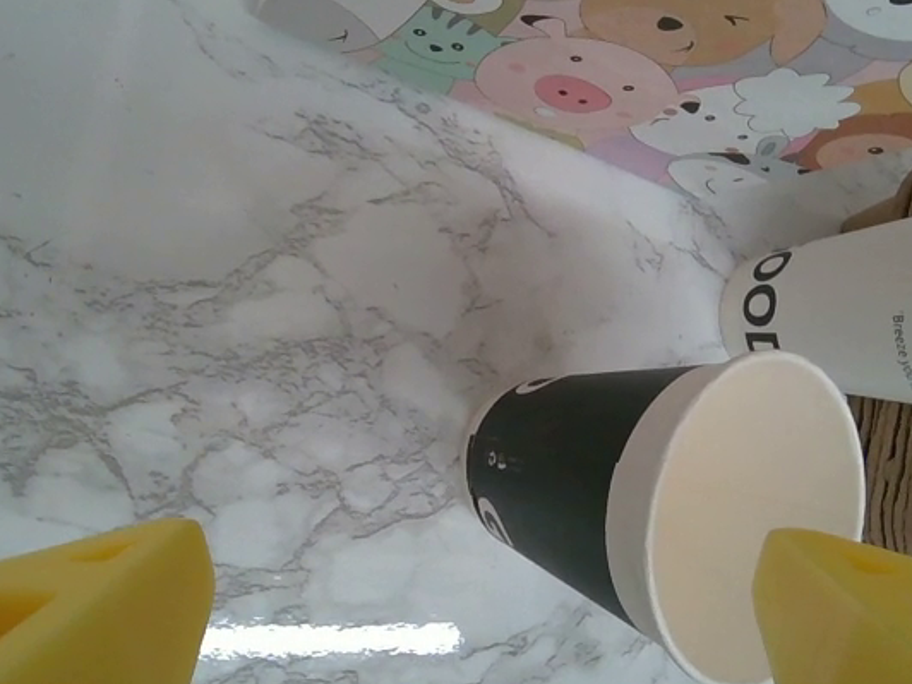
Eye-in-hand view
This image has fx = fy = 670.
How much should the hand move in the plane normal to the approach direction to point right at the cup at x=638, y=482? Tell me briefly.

The gripper should go 3.6 centimeters right and 3.0 centimeters down.

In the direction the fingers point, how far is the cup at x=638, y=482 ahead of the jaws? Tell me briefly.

Estimated 5.3 centimeters.

